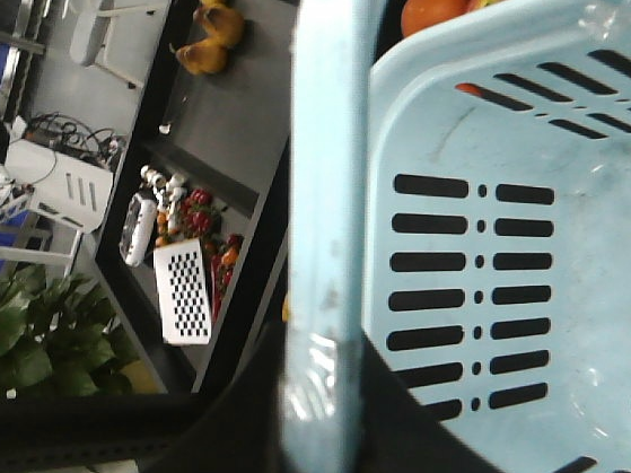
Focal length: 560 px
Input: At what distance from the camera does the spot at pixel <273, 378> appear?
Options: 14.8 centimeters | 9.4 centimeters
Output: 9.4 centimeters
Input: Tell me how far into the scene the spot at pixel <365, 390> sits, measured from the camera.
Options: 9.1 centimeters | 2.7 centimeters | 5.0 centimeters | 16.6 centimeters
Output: 9.1 centimeters
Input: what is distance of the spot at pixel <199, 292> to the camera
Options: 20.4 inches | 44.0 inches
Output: 44.0 inches
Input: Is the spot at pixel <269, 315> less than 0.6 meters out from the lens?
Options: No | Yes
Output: No
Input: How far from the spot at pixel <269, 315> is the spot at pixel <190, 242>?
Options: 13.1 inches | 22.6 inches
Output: 13.1 inches
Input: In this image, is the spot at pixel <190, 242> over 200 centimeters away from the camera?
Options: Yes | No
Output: No
